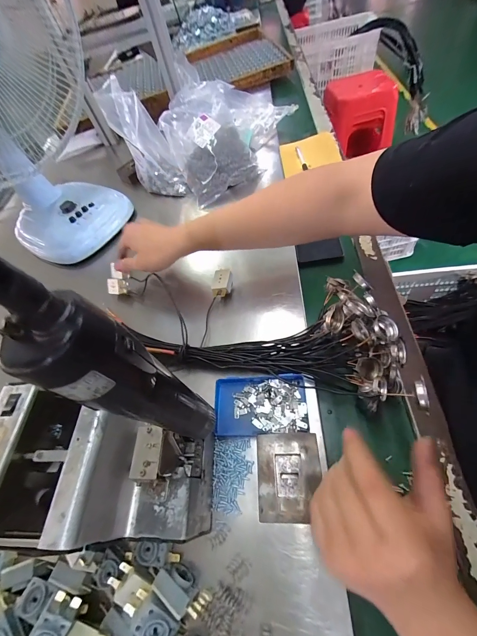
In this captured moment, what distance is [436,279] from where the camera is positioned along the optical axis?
983 mm

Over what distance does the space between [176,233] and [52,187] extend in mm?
484

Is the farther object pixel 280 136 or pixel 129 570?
pixel 280 136

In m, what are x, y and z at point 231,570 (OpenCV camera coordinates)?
(-0.007, 0.245, 0.253)

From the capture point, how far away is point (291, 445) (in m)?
0.28

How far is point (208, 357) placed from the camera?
0.36m

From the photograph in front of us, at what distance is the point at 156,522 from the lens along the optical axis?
22.3cm

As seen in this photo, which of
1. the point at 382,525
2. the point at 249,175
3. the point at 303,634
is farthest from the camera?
the point at 249,175

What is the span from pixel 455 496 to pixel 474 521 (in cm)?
2.2

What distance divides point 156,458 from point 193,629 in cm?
17.1

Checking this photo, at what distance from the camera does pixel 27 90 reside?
0.75m

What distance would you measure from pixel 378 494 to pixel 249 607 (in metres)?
0.17

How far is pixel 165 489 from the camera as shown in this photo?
23.6 centimetres

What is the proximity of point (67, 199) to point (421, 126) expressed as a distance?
2.44m

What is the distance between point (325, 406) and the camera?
342mm

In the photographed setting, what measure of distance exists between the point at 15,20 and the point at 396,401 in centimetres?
113.5

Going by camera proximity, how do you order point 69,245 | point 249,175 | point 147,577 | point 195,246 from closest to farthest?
point 147,577, point 195,246, point 69,245, point 249,175

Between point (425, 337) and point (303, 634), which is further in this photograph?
point (425, 337)

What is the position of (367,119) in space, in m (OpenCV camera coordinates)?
(0.675, -1.041, 1.434)

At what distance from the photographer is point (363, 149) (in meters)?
1.66

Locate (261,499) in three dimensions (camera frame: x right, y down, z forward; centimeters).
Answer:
(2.3, 18.2, 26.2)

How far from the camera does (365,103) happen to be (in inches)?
54.71

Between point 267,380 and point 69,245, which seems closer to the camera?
point 267,380
